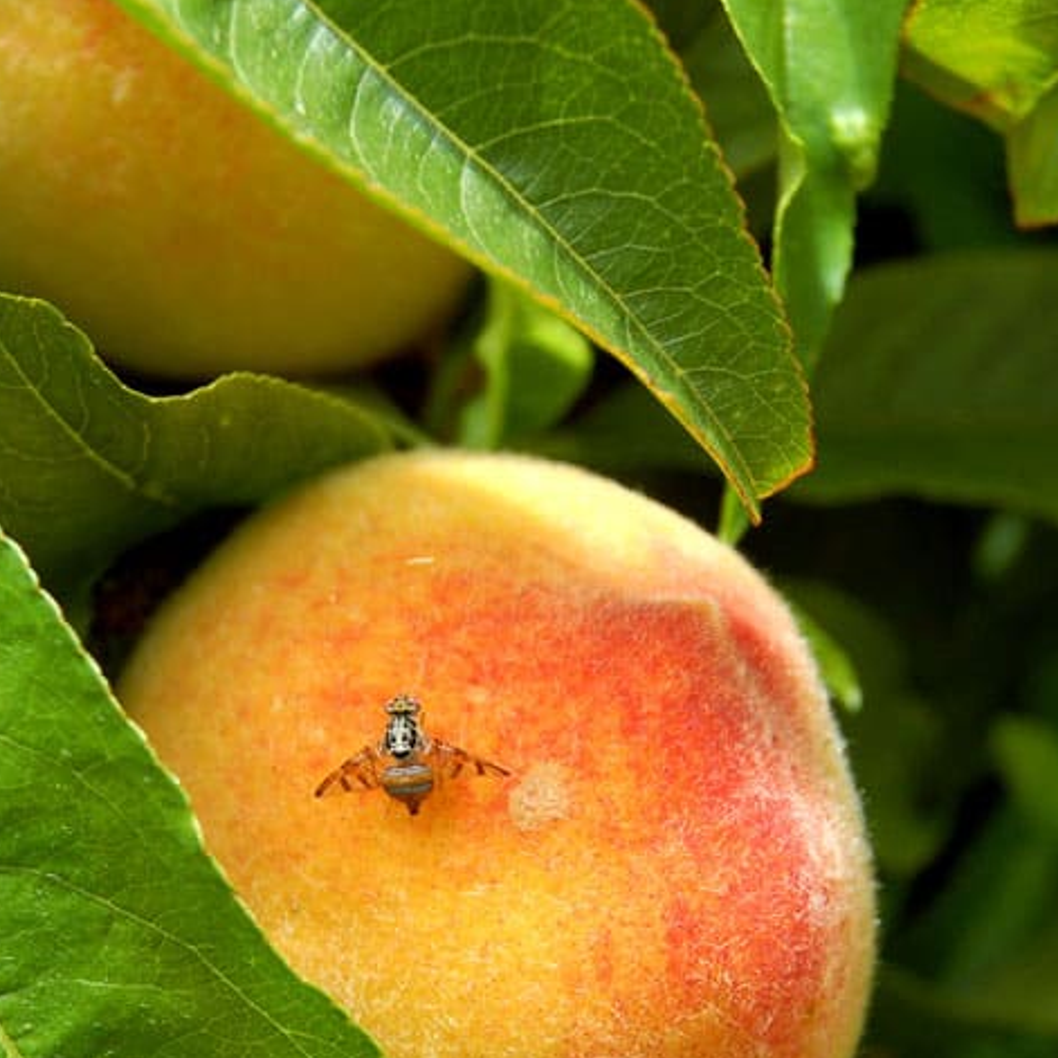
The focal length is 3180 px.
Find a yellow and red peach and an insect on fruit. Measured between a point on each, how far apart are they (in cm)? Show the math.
Yellow and red peach: pixel (546, 883), depth ≈ 22.1 cm
Insect on fruit: pixel (405, 760), depth ≈ 22.0 cm
Difference in the image plane ≈ 1.3 cm
Depth difference = 22.1 - 22.0 = 0.1 cm
Distance = √(difference in the image plane² + depth difference²) = √(1.3² + 0.1²) = 1.3 cm
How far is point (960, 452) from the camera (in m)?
0.319
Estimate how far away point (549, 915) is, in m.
0.221
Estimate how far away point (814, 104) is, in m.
0.227
